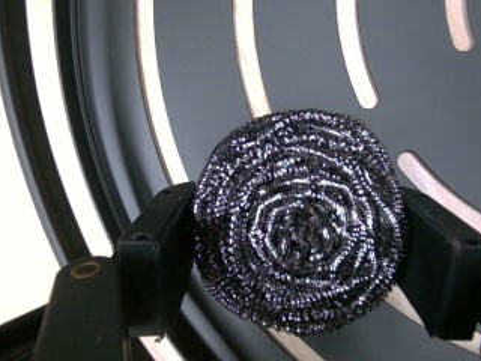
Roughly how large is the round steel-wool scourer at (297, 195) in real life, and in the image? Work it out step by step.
Physical span ≈ 5.0 cm
Opposite edges: (293, 112), (305, 334)
Span in the image = √((305 − 293)² + (334 − 112)²) = 222 px
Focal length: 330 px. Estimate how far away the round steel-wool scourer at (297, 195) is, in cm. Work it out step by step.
Depth = focal length × physical span / span in the image = 330 × 5.0 / 222 = 7.4 cm
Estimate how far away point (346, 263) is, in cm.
6.8
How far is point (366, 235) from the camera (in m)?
0.068
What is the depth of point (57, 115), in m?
0.137
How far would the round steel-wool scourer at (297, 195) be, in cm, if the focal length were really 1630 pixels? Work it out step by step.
Depth = focal length × physical span / span in the image = 1630 × 5.0 / 222 = 36.7 cm
